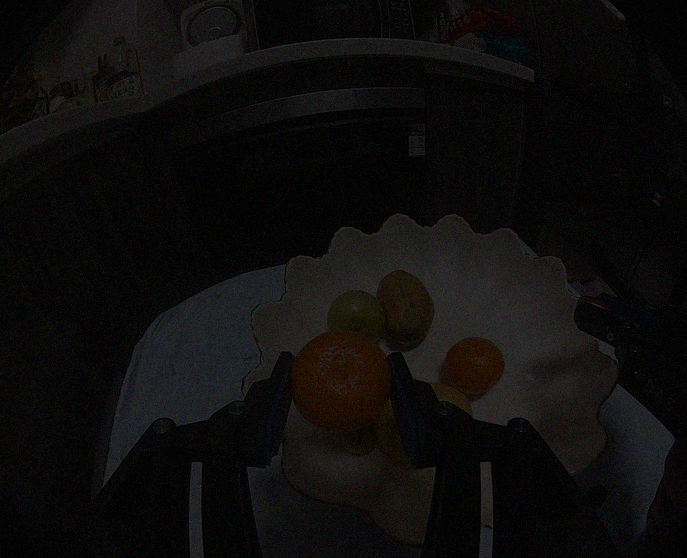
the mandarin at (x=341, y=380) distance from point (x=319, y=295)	15.0 centimeters.
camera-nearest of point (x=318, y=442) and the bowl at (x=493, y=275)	Point (x=318, y=442).
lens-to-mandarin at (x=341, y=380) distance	9.3 centimeters.
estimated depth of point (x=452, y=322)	24.1 centimeters.
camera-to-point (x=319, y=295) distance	23.9 centimeters.
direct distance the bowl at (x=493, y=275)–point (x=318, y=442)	23.1 centimeters.
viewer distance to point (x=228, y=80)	37.4 centimeters.
